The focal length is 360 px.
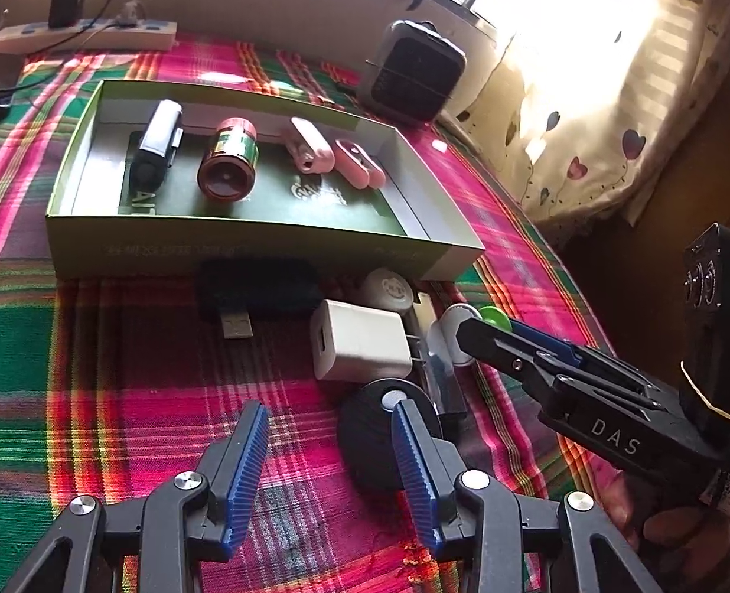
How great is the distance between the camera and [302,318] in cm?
16.6

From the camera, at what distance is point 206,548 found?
0.057 m

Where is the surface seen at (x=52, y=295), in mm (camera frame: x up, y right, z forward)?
(3, -127, 109)

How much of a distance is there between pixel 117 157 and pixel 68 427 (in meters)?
0.160

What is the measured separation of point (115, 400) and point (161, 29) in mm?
431

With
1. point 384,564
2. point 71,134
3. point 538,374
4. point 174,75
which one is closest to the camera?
point 384,564

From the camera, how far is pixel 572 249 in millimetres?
954

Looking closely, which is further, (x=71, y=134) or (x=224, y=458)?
(x=71, y=134)

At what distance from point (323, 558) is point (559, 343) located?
16.5cm

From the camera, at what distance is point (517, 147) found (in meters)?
0.608

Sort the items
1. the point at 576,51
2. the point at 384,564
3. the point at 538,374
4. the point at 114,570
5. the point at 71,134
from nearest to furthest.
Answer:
1. the point at 114,570
2. the point at 384,564
3. the point at 538,374
4. the point at 71,134
5. the point at 576,51

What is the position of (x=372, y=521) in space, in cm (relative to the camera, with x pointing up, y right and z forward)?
(-8.7, 0.5, 12.3)

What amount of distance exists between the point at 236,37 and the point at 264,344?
0.538m

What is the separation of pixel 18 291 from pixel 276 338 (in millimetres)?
120

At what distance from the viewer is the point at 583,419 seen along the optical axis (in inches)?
4.24

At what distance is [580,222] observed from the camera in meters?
0.865

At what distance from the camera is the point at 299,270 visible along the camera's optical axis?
0.165 m

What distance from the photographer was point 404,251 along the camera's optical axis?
7.76 inches

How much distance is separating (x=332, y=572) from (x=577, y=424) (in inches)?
4.02

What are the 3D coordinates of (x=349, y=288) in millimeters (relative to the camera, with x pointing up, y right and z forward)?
(4, -8, 195)

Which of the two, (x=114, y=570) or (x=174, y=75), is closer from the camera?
(x=114, y=570)

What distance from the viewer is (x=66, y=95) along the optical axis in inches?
7.10

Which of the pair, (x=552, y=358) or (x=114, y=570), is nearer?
(x=114, y=570)
